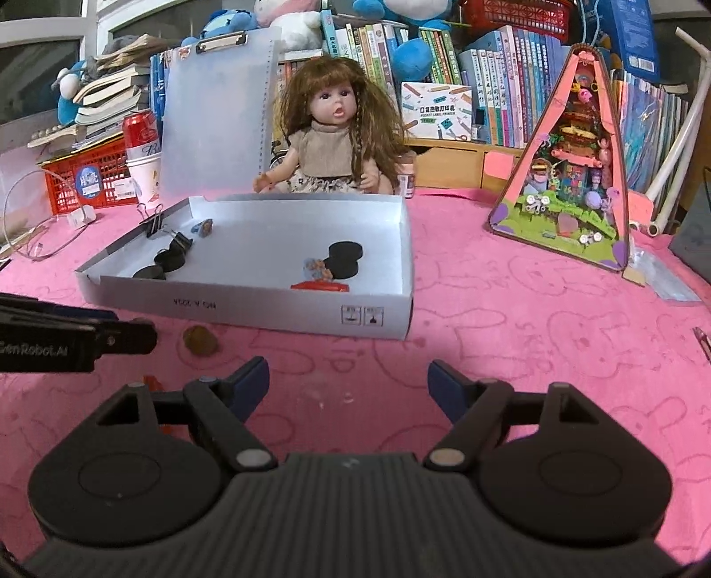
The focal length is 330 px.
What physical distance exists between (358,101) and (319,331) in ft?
1.170

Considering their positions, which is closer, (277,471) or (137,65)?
(277,471)

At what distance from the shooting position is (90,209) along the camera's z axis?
1.540 feet

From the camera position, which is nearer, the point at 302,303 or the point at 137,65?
the point at 302,303

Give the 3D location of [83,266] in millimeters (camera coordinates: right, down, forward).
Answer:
(-256, -16, 240)

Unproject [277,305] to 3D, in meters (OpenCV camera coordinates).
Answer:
(-0.048, 0.014, 0.211)

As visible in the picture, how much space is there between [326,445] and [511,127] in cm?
56.0

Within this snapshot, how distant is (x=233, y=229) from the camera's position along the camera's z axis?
0.380 meters

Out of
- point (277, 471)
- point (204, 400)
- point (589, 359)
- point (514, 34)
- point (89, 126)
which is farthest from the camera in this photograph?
point (89, 126)

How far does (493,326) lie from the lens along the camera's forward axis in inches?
8.93

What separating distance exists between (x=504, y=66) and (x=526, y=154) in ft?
0.854

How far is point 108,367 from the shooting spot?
182 millimetres

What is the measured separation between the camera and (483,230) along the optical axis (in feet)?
1.278

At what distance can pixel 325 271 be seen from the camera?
0.896 feet

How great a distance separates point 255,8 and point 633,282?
2.681ft

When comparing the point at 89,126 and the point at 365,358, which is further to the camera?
the point at 89,126

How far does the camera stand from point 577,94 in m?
0.251

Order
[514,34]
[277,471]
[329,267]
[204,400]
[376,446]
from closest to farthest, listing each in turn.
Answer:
[277,471]
[204,400]
[376,446]
[329,267]
[514,34]

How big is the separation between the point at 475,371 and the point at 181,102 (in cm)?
60.3

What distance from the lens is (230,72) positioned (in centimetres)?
44.8

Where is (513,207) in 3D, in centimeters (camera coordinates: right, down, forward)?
(19.1, -8.9, 35.1)

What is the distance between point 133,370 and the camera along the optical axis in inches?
7.20

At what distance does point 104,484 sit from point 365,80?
0.496 meters
